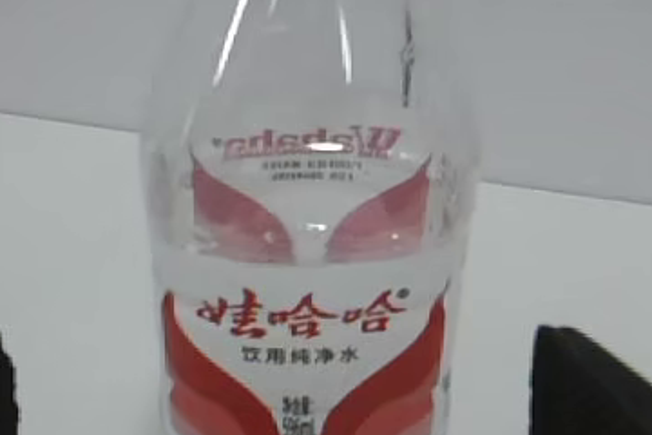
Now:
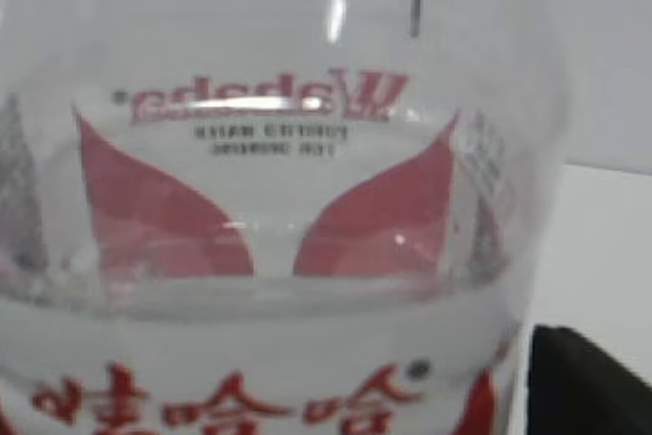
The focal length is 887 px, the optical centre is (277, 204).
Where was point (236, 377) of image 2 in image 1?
[309, 296]
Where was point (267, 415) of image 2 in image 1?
[324, 318]
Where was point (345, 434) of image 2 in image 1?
[364, 330]
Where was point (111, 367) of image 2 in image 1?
[245, 290]
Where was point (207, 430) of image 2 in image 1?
[292, 326]
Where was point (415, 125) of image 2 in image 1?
[405, 162]
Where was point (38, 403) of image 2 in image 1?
[201, 312]
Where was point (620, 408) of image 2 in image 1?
on the gripper
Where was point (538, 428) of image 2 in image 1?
on the gripper
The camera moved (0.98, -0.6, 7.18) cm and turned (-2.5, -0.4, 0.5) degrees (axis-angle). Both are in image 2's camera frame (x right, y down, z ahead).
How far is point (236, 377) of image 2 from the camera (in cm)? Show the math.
Match in image 1: (309, 296)
Lens distortion: small
With the camera's turn undone = (309, 296) rotated by (2.5, 0.4, -0.5) degrees = (316, 257)
Disparity in y = 257 - 377 = -120 px
Pixels from centre = 257 - 204 = 53 px
Depth = (focal length × move down - pixels from centre × move ahead) / disparity = (887 × (-0.6) - 53 × 7.18) / (-120) = (-532.2 - 380.54) / (-120) = -912.74 / (-120) = 7.6 cm
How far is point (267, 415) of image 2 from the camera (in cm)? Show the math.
Match in image 1: (324, 318)
Lens distortion: small
With the camera's turn undone = (324, 318) rotated by (2.5, 0.4, -0.5) degrees = (331, 278)
Disparity in y = 278 - 415 = -137 px
Pixels from centre = 278 - 204 = 74 px
Depth = (focal length × move down - pixels from centre × move ahead) / disparity = (887 × (-0.6) - 74 × 7.18) / (-137) = (-532.2 - 531.32) / (-137) = -1063.52 / (-137) = 7.8 cm
